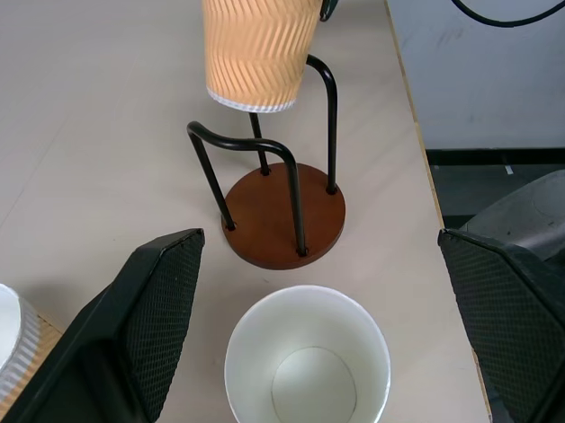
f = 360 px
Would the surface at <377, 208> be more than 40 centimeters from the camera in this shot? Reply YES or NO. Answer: NO.
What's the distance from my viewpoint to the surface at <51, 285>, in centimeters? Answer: 29.4 centimeters.
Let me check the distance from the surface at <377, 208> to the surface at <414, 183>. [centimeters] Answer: Close to 4.4 centimeters.
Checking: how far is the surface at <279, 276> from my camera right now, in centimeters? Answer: Depth: 27.7 centimeters.
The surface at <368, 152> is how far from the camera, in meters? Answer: I'd estimate 0.341 meters.
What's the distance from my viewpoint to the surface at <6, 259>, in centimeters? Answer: Its depth is about 31.5 centimeters.
